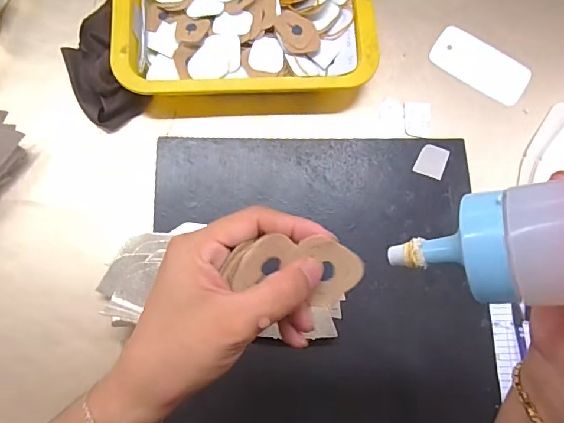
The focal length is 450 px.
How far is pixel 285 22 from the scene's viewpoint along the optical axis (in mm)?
456

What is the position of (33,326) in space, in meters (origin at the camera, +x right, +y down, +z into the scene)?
(-0.227, 0.105, 0.397)

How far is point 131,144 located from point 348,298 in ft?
0.862

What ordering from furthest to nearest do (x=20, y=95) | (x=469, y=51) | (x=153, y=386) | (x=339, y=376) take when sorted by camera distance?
1. (x=469, y=51)
2. (x=20, y=95)
3. (x=339, y=376)
4. (x=153, y=386)

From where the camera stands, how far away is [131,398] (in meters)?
0.212

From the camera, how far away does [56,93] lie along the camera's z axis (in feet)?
1.461

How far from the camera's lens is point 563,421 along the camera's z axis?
21.7 centimetres

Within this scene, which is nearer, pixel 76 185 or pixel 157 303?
pixel 157 303

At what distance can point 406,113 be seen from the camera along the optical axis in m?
0.477

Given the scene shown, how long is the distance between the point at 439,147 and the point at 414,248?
0.897ft

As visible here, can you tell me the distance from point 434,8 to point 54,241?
1.524 ft

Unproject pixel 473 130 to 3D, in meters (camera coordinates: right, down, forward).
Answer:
(0.196, -0.083, 0.476)

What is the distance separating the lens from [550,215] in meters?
0.161

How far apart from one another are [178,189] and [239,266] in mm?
214

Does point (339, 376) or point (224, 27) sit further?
point (224, 27)

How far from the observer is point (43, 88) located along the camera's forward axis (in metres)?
0.445

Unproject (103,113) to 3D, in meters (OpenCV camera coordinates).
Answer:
(-0.176, -0.096, 0.434)

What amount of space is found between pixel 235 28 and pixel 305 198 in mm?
185

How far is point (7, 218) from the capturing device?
41.6 centimetres

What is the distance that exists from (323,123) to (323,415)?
0.917ft

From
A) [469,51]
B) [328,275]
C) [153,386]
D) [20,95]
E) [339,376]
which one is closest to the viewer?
[153,386]

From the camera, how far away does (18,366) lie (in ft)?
1.294

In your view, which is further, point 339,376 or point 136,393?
point 339,376
